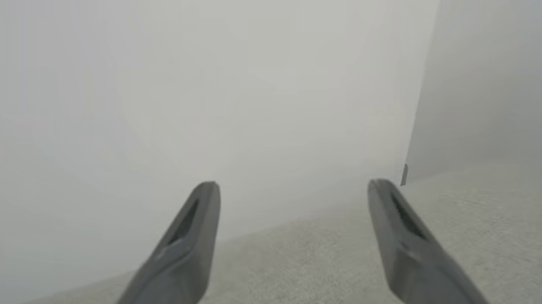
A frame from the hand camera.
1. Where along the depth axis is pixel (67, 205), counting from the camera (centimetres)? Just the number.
36.0
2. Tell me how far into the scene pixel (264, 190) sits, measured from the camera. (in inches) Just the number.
19.5
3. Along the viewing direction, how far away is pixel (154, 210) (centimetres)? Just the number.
41.4
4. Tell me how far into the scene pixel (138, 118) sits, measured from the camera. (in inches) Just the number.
14.6
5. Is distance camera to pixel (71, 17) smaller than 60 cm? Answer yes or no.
Yes.
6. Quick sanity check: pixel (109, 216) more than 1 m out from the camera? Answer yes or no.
No.
